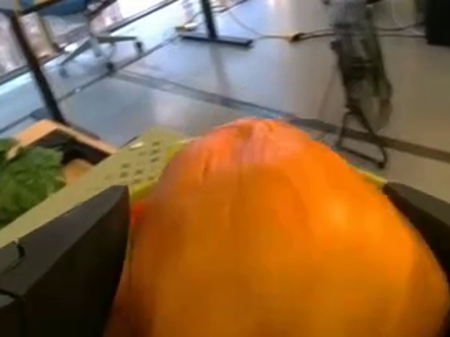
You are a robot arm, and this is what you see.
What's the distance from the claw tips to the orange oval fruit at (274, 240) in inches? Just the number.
1.5

